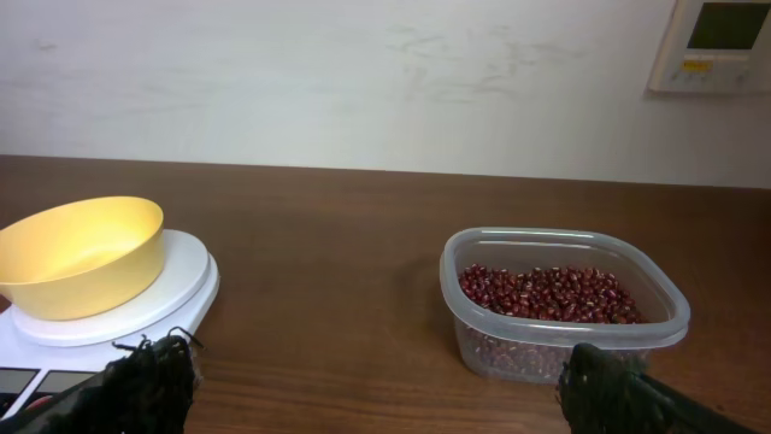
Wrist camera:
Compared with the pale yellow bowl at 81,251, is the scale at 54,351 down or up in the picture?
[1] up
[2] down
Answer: [2] down
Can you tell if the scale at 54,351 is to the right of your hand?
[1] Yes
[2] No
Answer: [2] No
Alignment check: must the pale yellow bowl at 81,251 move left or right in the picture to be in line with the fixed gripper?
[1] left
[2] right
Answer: [2] right
